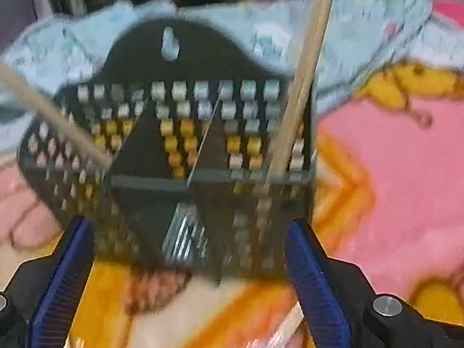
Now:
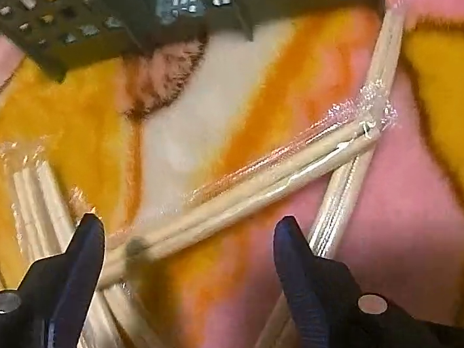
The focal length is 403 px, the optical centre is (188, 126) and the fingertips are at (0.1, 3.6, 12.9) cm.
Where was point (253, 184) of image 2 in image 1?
out of view
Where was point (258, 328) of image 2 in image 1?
out of view
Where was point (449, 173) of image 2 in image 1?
out of view
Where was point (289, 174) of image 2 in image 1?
out of view
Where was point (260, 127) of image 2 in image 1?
[206, 341]
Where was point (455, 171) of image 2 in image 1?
out of view
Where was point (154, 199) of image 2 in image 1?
out of view
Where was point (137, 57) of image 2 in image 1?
[141, 272]
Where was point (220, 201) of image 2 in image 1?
out of view
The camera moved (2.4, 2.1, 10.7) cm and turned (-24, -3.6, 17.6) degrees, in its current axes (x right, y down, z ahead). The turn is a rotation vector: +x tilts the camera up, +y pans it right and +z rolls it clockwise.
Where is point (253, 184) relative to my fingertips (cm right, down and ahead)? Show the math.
Same point in image 1: out of view, so can't triangulate
Depth ~ 13.3 cm
Right of the camera = (x - centre x) * depth / focal length = (253 - 188) * 13.3 / 403 = 2.1 cm
Down from the camera = (y - centre y) * depth / focal length = (184 - 126) * 13.3 / 403 = 1.9 cm
Offset = (right, down, depth) - fingertips = (2.1, 1.9, 13.3) - (0.1, 3.6, 12.9) = (2.0, -1.7, 0.4) cm
Would closing now pinch that exact spot? maybe
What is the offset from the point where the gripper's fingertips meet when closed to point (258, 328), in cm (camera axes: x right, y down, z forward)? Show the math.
Same point in image 1: out of view, so can't triangulate
Depth ~ 12.3 cm
Right of the camera ~ 2.4 cm
Down from the camera ~ 6.9 cm
Offset = (right, down, depth) - fingertips = (2.4, 6.9, 12.3) - (0.1, 3.6, 12.9) = (2.3, 3.3, -0.6) cm
Would closing now pinch that exact spot? no
